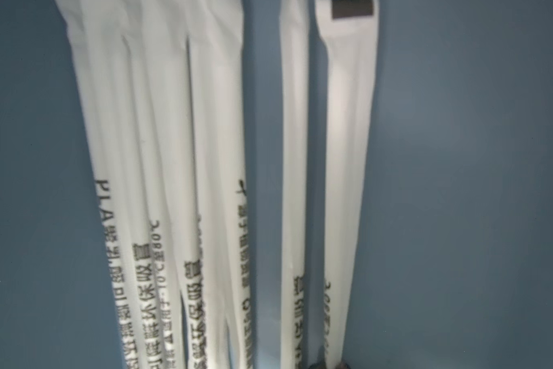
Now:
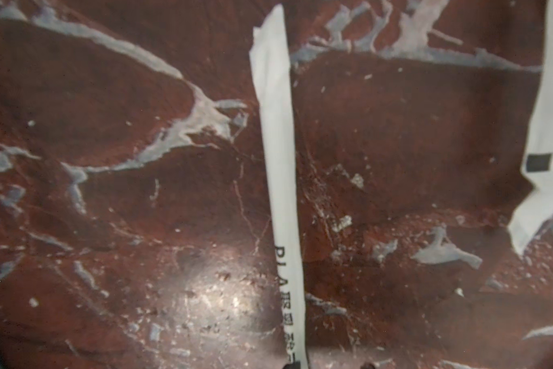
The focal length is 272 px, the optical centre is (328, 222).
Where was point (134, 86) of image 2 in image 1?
out of view
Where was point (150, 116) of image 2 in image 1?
out of view
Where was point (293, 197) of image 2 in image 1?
moved
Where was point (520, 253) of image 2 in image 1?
out of view
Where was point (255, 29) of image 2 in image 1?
out of view
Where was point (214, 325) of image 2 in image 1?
out of view
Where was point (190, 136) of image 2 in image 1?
out of view
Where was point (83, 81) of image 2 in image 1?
out of view
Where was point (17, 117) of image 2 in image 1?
out of view
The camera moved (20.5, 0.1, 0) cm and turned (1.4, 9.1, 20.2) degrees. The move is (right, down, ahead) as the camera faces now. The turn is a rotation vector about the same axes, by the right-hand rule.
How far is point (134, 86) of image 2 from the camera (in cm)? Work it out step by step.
Same point in image 1: out of view, so can't triangulate
Depth by eye ≈ 8.7 cm
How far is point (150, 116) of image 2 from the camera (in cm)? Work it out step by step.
Same point in image 1: out of view, so can't triangulate
Depth by eye ≈ 8.9 cm
